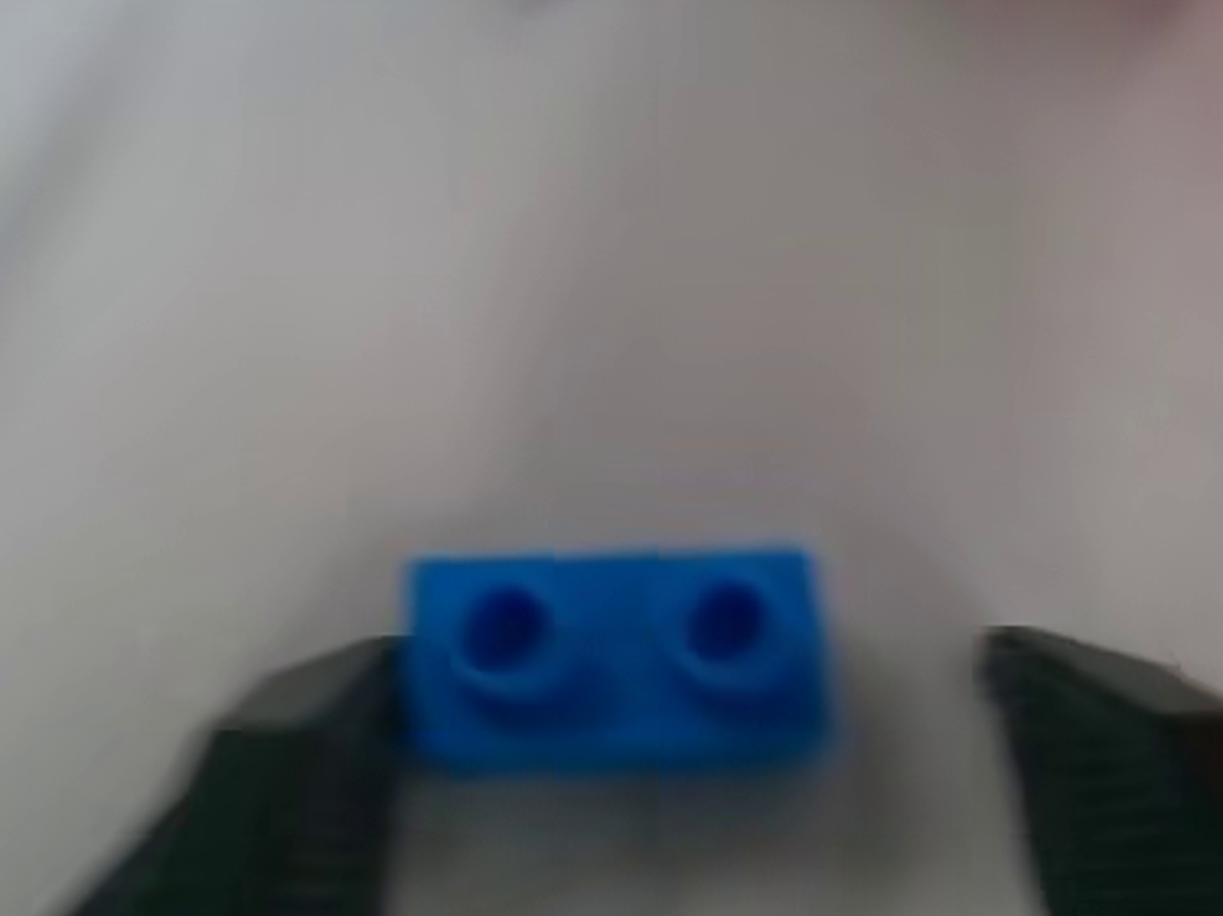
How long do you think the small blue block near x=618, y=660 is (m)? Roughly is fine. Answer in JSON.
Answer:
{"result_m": 0.03}
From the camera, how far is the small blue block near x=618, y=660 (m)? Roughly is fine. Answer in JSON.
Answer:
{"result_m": 0.10}
